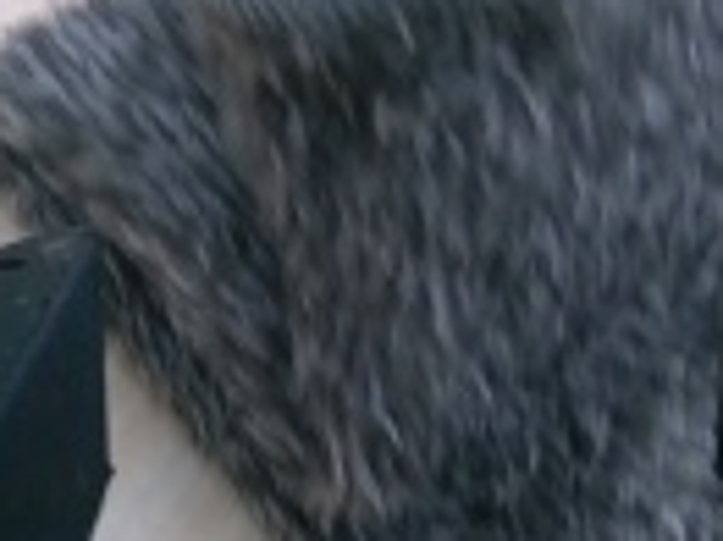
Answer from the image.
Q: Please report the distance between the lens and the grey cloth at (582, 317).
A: The camera is 14.9 cm from the grey cloth at (582, 317).
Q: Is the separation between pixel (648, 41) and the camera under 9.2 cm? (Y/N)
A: N
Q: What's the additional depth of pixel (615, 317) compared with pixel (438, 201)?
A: Pixel (615, 317) is 2.3 cm farther back.
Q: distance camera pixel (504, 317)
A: The depth is 14.1 cm.
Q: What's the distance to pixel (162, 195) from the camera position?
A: It's about 14.0 cm away.
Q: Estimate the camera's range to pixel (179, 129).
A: It's 14.3 cm away.
